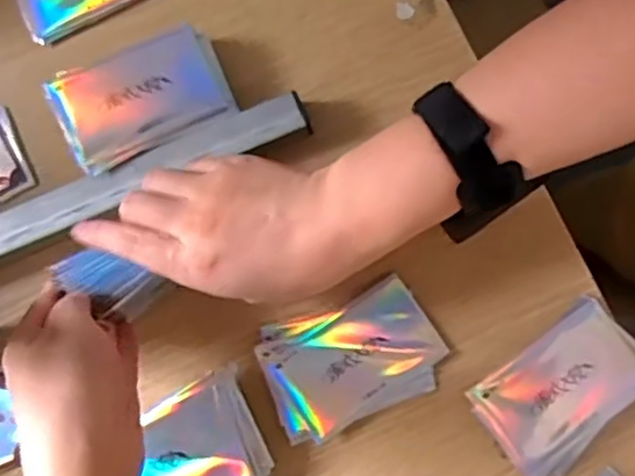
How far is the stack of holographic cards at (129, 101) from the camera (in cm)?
44.3
